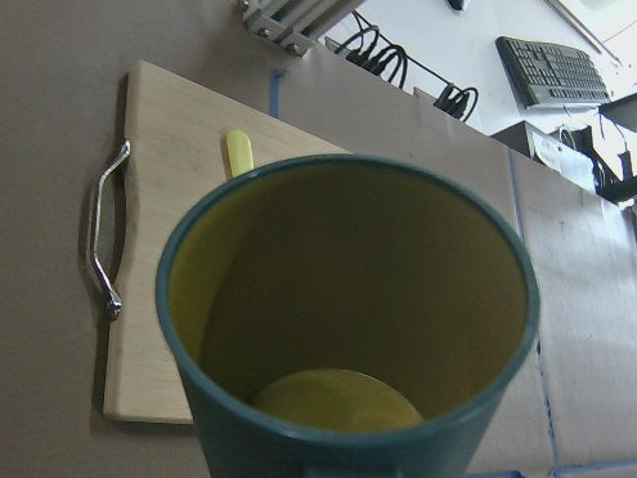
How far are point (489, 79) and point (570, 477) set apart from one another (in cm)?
68.4

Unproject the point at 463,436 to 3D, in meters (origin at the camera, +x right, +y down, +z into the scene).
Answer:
(0.025, 0.033, 0.101)

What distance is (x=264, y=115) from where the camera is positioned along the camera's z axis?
1.567 feet

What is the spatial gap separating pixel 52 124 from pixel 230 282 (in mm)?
275

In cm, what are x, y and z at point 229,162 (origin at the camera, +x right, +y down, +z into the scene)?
(-6.5, -5.5, 43.7)

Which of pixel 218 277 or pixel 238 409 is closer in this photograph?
pixel 238 409

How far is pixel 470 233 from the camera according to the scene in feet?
0.436

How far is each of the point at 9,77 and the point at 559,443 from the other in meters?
0.647

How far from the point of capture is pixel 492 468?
0.575 m

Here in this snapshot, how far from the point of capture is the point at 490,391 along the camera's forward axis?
99mm

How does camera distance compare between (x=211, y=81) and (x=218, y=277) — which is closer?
(x=218, y=277)

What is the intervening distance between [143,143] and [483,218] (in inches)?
12.16

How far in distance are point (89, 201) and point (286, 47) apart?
253mm

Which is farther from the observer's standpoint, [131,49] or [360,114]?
[360,114]

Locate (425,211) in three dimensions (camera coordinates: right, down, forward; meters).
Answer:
(0.024, -0.006, 0.138)

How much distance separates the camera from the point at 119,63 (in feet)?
1.366

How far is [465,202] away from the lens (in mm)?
131

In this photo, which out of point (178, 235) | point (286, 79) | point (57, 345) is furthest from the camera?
point (286, 79)

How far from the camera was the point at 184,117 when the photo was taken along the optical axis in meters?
0.422

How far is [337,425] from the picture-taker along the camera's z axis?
0.168m

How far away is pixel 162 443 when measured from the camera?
355 mm

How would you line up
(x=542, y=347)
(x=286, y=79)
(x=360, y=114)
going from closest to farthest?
1. (x=286, y=79)
2. (x=360, y=114)
3. (x=542, y=347)

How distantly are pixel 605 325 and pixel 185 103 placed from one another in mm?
693
